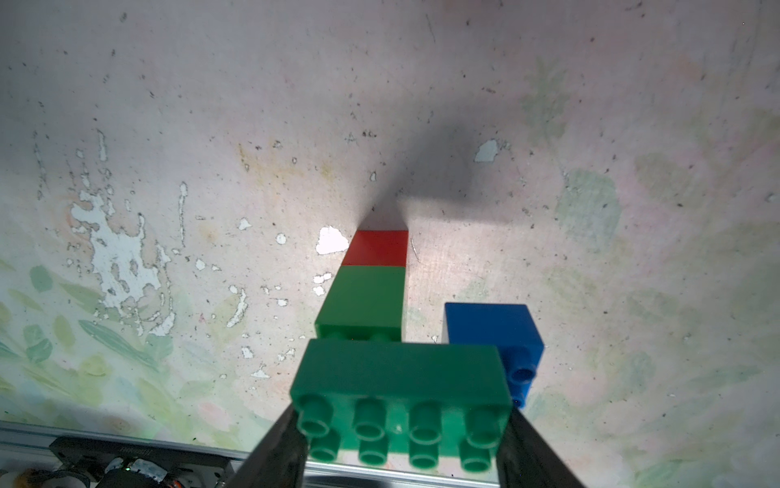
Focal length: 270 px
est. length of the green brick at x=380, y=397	5.6 cm.
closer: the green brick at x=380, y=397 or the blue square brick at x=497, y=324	The green brick.
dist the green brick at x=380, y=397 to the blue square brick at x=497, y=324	4.6 cm.
